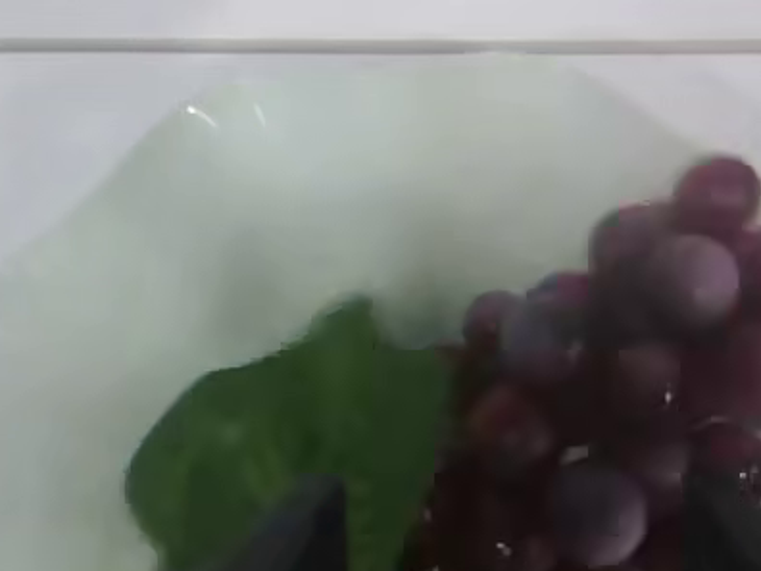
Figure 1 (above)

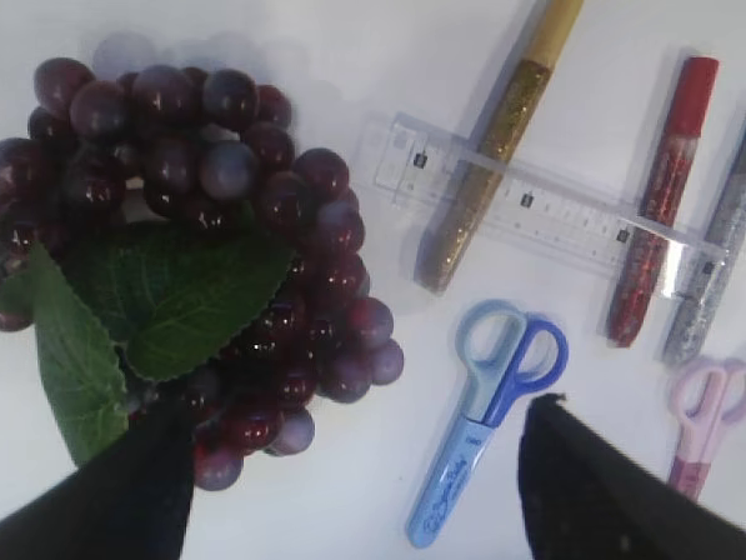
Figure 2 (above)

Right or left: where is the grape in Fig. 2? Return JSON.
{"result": "left"}
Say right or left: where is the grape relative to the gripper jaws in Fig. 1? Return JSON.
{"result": "right"}
